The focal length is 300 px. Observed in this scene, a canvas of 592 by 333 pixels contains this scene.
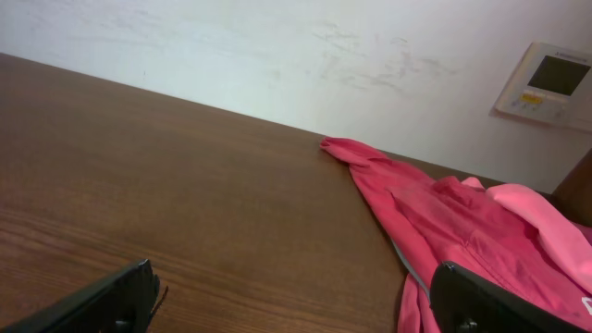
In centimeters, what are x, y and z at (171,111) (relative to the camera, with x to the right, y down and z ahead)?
(-23.1, -10.3, 56.7)

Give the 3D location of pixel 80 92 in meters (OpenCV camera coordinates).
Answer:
(-0.397, -0.137, 0.554)

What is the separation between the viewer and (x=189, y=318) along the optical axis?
0.247 meters

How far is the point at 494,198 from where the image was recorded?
1.489ft

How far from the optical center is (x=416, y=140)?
61.6cm

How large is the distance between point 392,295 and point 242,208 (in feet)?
0.652

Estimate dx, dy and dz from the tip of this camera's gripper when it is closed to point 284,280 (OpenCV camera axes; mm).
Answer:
(-9, 80, 205)

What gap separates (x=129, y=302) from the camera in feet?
0.262

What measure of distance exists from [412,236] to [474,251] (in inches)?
2.64

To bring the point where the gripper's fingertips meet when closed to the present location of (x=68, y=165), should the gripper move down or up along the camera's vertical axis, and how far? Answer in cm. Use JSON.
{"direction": "up", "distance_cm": 3.6}

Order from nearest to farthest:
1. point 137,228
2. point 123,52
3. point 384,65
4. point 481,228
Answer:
point 137,228, point 481,228, point 384,65, point 123,52

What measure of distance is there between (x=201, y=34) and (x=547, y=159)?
731 mm

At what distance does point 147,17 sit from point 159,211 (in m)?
0.408

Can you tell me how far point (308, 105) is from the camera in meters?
0.608

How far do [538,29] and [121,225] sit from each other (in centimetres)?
67.7

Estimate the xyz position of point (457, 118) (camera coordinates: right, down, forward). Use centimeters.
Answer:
(32.1, -9.2, 58.4)

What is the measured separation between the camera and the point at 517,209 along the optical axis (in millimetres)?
418

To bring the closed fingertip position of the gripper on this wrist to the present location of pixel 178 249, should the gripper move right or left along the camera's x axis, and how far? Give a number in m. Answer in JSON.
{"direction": "left", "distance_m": 0.116}

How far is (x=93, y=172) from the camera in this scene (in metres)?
0.375

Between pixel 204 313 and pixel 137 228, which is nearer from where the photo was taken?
pixel 204 313

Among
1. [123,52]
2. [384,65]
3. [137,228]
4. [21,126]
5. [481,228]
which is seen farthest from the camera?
[123,52]

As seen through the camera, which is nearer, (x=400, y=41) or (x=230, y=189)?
(x=230, y=189)

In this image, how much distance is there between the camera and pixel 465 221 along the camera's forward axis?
1.215 ft

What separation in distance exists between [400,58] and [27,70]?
28.09 inches

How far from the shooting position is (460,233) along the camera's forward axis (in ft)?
1.156

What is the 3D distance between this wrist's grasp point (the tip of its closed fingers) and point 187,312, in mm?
201
